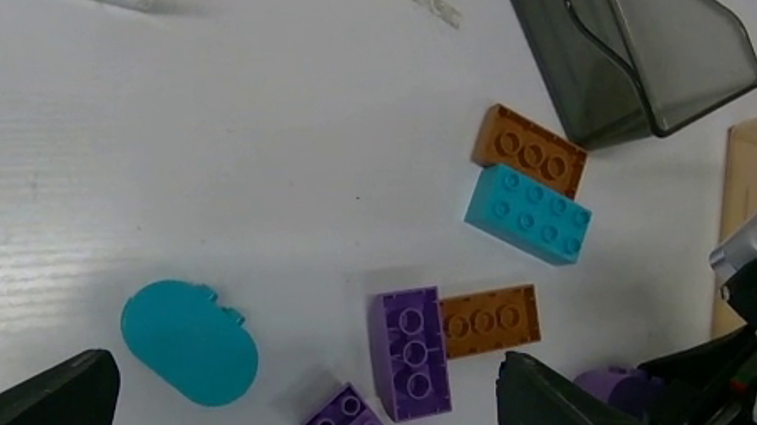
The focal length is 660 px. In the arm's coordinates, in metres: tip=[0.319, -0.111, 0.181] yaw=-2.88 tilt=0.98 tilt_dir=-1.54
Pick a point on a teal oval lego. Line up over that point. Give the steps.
Teal oval lego: at (191, 340)
Spot straight below the gripper: (196, 351)
Gap right in the picture ~ -0.002 m
Gap up in the picture ~ 0.005 m
Picture right, in the arm's axes = (cos(yaw), sin(yaw)) = (cos(-2.88), sin(-2.88)) = (-0.966, -0.259)
Picture up, in the arm's axes = (-sin(yaw), cos(yaw)) = (0.259, -0.966)
Move = gap right * picture right + gap up * picture up = -0.002 * (-0.966, -0.259) + 0.005 * (0.259, -0.966) = (0.003, -0.004) m
Goal = tip + move = (0.319, -0.111) + (0.003, -0.004) = (0.322, -0.115) m
Distance to move = sqrt(0.003**2 + (-0.004)**2) = 0.005 m
Lined up already (within 0.02 m)? 0.005 < 0.02, so yes
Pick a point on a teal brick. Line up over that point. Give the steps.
Teal brick: at (514, 209)
Spot straight below the gripper: (196, 351)
Gap right in the picture ~ 0.166 m
Gap up in the picture ~ 0.074 m
Picture right, in the arm's axes = (cos(yaw), sin(yaw)) = (cos(-2.88), sin(-2.88)) = (-0.966, -0.259)
Picture up, in the arm's axes = (-sin(yaw), cos(yaw)) = (0.259, -0.966)
Move = gap right * picture right + gap up * picture up = 0.166 * (-0.966, -0.259) + 0.074 * (0.259, -0.966) = (-0.141, -0.114) m
Goal = tip + move = (0.319, -0.111) + (-0.141, -0.114) = (0.178, -0.225) m
Distance to move = sqrt((-0.141)**2 + (-0.114)**2) = 0.181 m
Lined up already (within 0.02 m)? 0.181 >= 0.02, so no
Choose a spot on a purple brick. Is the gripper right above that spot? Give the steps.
Purple brick: at (407, 348)
Spot straight below the gripper: (196, 351)
Gap right in the picture ~ 0.107 m
Gap up in the picture ~ 0.000 m
Picture right, in the arm's axes = (cos(yaw), sin(yaw)) = (cos(-2.88), sin(-2.88)) = (-0.966, -0.259)
Picture up, in the arm's axes = (-sin(yaw), cos(yaw)) = (0.259, -0.966)
Move = gap right * picture right + gap up * picture up = 0.107 * (-0.966, -0.259) + 0.000 * (0.259, -0.966) = (-0.103, -0.028) m
Goal = tip + move = (0.319, -0.111) + (-0.103, -0.028) = (0.216, -0.139) m
Distance to move = sqrt((-0.103)**2 + (-0.028)**2) = 0.107 m
Lined up (within 0.02 m)? 0.107 >= 0.02, so no
